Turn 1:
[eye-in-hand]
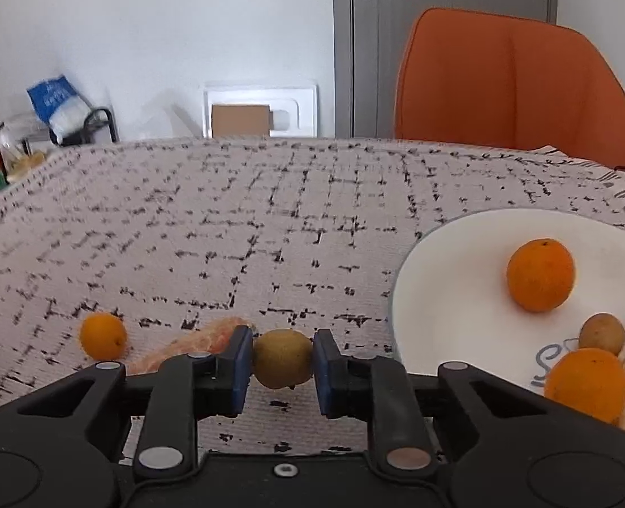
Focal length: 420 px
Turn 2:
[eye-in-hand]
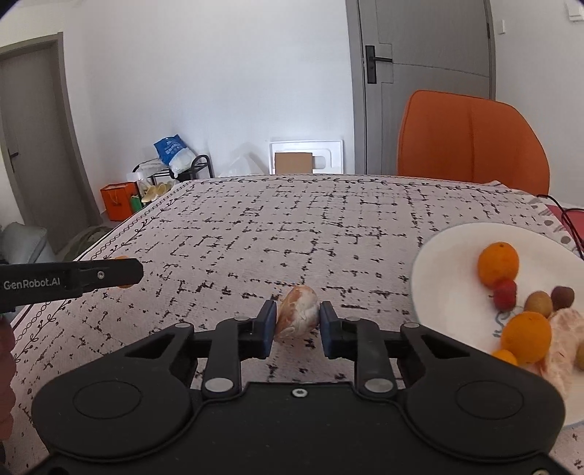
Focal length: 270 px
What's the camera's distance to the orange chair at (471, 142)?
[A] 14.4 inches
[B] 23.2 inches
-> [B] 23.2 inches
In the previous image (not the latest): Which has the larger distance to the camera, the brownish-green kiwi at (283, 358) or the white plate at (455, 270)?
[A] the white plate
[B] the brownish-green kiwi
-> [A] the white plate
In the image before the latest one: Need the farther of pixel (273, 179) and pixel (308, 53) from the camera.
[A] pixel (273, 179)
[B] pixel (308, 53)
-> [B] pixel (308, 53)
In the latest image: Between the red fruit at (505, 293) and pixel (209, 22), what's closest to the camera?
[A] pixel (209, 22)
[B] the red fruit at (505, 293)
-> [B] the red fruit at (505, 293)
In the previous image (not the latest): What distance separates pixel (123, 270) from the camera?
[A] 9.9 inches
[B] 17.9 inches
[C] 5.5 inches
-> [A] 9.9 inches
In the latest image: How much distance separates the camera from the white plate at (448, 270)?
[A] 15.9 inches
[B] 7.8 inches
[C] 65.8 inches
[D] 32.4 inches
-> [B] 7.8 inches
